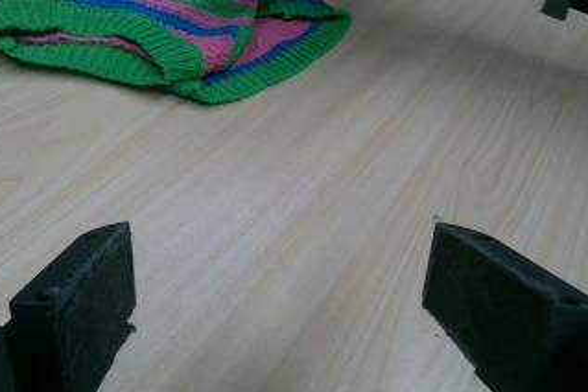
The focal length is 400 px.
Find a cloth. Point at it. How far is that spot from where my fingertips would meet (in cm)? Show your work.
Where the fingertips would meet: pixel (279, 247), depth: about 11.4 cm
Cloth: pixel (209, 50), depth: about 21.6 cm
Ahead = object depth - fingertip depth = 21.6 - 11.4 = 10.2 cm
Right of the fingertips: about -2.9 cm
Down from the fingertips: about -10.0 cm
Total distance = sqrt(ahead^2 + right^2 + down^2) = sqrt(10.2^2 + (-2.9)^2 + (-10.0)^2) = 14.6 cm
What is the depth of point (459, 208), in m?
0.197
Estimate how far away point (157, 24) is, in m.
0.219
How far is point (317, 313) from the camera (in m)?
0.154
